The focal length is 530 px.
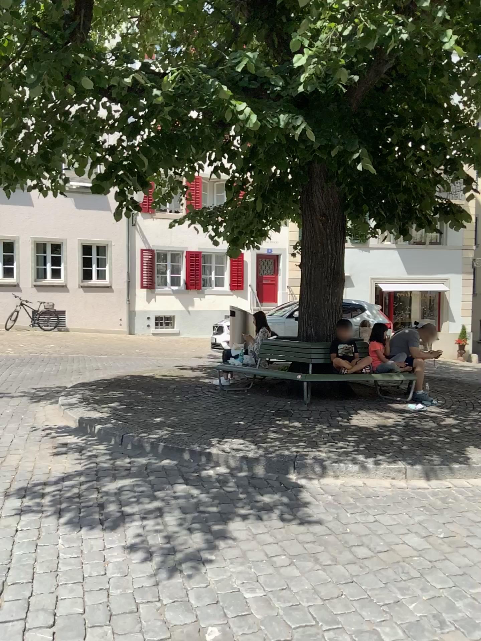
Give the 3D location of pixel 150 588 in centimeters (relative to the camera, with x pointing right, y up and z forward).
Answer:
(-44, -130, 257)

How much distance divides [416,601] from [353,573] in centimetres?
33

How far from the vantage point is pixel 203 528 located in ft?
10.5

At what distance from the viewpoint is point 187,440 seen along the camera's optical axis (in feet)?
16.1

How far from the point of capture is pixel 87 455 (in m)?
4.52

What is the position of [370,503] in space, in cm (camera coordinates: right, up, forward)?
(87, -124, 360)

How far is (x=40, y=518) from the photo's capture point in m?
3.34

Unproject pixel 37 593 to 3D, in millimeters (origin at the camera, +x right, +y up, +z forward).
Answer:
(-962, -1298, 2523)

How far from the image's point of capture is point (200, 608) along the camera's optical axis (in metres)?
2.43

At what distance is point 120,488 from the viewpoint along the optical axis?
3.82m

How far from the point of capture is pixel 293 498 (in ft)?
12.1

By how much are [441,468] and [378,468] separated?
473 mm

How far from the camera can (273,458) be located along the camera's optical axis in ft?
14.7

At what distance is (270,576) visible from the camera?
8.89 feet
